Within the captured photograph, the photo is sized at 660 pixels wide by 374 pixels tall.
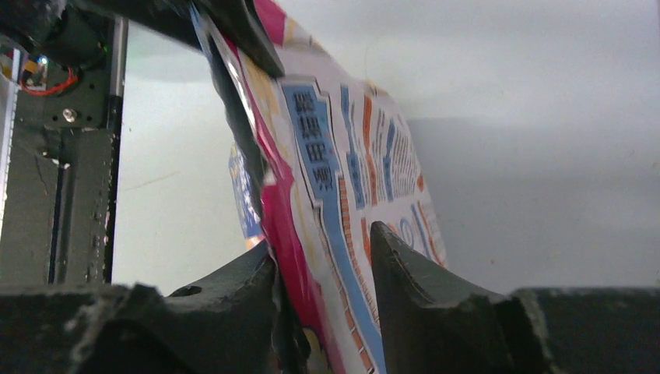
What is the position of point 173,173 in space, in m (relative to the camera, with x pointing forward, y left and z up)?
(0.404, 0.193, 0.017)

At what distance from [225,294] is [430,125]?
0.39 metres

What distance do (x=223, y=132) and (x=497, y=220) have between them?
13.96 inches

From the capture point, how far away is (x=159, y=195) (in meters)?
0.40

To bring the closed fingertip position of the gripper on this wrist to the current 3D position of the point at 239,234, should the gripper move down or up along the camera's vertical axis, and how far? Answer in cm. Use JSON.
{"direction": "down", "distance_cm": 3.8}

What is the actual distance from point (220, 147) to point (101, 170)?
0.14 metres

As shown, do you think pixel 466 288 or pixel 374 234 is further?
pixel 374 234

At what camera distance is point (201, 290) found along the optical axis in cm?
7.5

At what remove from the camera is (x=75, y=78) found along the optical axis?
1.306ft

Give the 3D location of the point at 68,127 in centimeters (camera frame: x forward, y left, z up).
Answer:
(39.9, 31.8, 7.2)

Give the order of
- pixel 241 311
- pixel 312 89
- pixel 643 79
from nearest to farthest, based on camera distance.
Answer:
pixel 241 311 → pixel 312 89 → pixel 643 79

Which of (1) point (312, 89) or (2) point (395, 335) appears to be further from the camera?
(1) point (312, 89)

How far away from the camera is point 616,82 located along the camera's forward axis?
43.8 cm

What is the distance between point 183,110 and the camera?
0.41 meters

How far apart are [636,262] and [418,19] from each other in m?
0.41

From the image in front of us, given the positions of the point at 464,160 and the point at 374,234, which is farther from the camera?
the point at 464,160

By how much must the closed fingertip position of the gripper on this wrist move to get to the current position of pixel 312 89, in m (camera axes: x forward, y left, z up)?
(0.013, 0.009, 0.065)

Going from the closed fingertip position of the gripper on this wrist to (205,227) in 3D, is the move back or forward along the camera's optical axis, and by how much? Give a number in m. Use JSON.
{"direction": "forward", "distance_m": 0.249}

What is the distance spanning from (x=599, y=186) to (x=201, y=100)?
20.26 inches

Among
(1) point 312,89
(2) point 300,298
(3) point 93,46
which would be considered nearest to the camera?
(2) point 300,298

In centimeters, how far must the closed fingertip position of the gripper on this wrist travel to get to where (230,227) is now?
27.9

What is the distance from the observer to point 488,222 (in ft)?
1.35

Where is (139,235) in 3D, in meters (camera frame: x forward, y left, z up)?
(0.394, 0.229, -0.057)

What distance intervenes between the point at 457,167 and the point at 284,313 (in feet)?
1.17

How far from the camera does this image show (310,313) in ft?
0.37

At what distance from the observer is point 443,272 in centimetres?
9.0

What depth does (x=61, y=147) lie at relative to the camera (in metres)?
0.40
